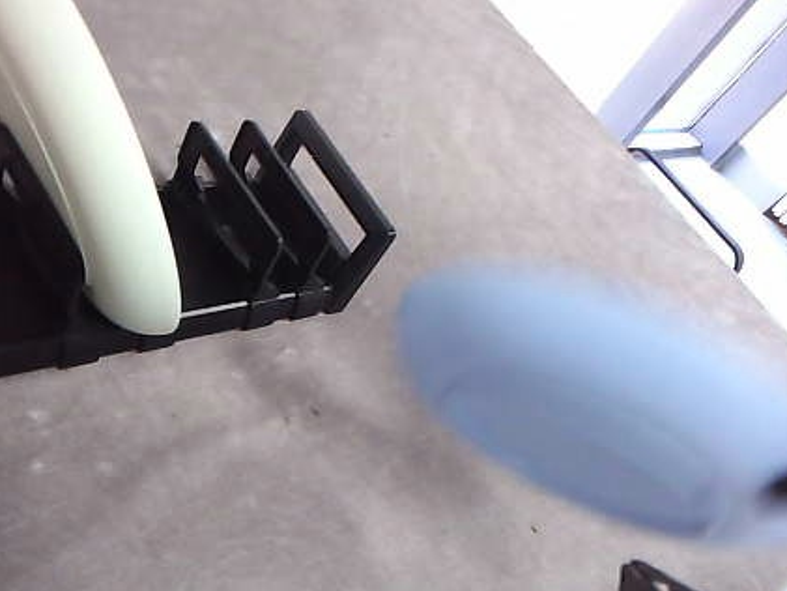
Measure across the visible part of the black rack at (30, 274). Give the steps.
Real size ~ 12.8 cm
Edge pixels: (0, 126), (50, 366)
Size in the image = sqrt((50 - 0)**2 + (366 - 126)**2) = 245 px
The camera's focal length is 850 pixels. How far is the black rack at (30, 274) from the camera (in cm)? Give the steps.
Depth = focal length * real size / size in the image = 850 * 12.8 / 245 = 44.4 cm
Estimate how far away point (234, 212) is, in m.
0.544
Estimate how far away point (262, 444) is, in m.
0.503
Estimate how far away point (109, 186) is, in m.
0.346
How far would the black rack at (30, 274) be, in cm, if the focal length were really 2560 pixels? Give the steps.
Depth = focal length * real size / size in the image = 2560 * 12.8 / 245 = 133.7 cm
